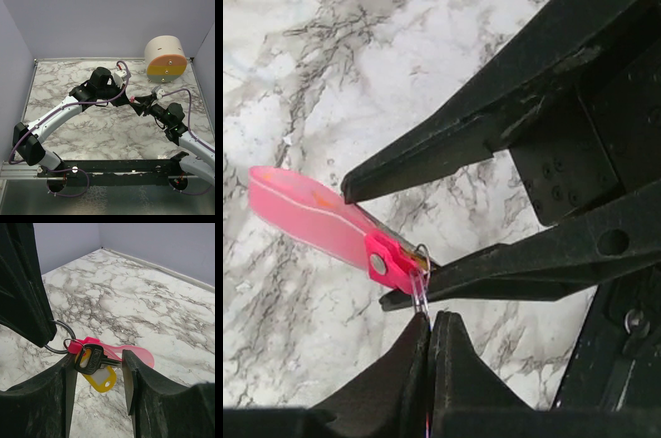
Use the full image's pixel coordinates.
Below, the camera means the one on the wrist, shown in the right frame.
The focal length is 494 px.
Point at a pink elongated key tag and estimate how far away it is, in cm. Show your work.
Location: (318, 221)
Edges: (325, 252), (350, 204)
Apparent span = sqrt((350 - 325)**2 + (252 - 204)**2) = 54 px
Real span ~ 1.9 cm
Distance from the camera = focal length * real span / apparent span = 494 * 1.9 / 54 = 17.4 cm
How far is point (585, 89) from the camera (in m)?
0.17
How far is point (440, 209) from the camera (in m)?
0.43
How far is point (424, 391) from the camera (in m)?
0.09
